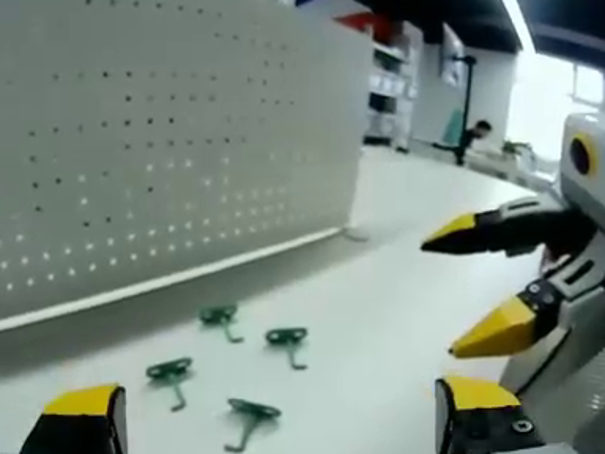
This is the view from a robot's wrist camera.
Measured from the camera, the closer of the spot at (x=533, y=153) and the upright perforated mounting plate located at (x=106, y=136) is the upright perforated mounting plate located at (x=106, y=136).
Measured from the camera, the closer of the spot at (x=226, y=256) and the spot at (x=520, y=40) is the spot at (x=226, y=256).
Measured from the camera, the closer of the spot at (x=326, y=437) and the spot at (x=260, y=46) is the spot at (x=326, y=437).
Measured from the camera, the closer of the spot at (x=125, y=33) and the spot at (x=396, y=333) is the spot at (x=125, y=33).
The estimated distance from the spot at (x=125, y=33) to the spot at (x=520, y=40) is 5491 mm.
